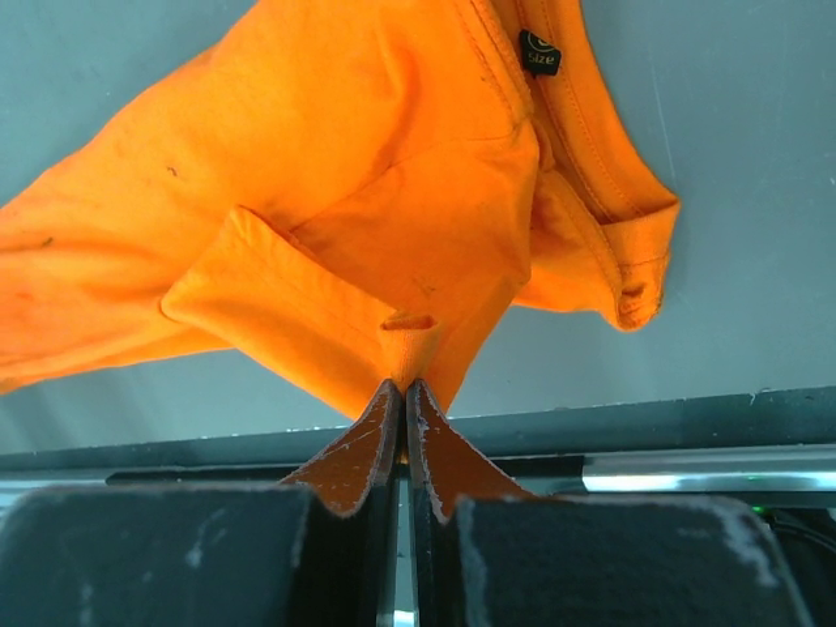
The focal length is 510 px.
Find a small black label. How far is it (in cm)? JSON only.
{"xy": [541, 58], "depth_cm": 19.1}
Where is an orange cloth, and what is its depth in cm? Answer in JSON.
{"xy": [332, 199], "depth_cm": 23.8}
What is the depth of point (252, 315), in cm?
23.5
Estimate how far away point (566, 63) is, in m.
0.192
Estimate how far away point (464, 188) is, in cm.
20.6
